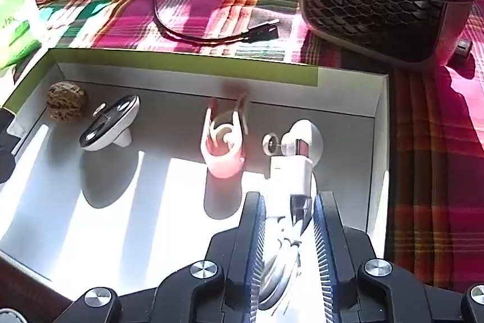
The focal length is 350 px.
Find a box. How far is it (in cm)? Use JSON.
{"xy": [117, 218], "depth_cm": 16.7}
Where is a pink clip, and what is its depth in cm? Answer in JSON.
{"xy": [223, 129], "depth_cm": 18.4}
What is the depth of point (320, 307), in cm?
13.7
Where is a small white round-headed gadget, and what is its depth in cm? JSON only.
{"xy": [110, 121], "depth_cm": 18.2}
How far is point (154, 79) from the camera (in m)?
0.217
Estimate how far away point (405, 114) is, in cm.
20.5
